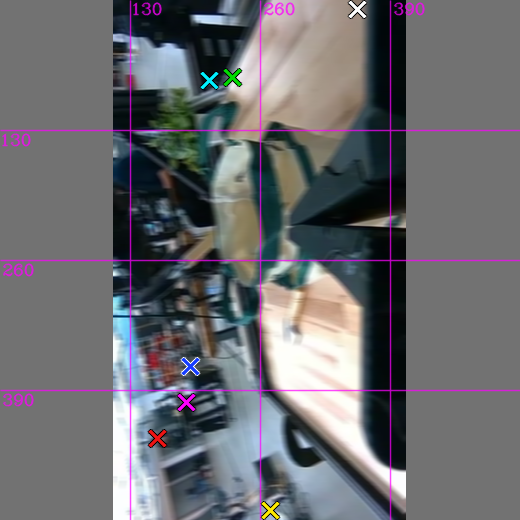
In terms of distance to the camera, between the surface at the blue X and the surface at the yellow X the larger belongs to the surface at the blue X.
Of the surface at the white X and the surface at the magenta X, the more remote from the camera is the surface at the magenta X.
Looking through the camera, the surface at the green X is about 0.61 m away.
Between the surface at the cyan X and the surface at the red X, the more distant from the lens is the surface at the red X.
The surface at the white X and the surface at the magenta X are 5.34 m apart.
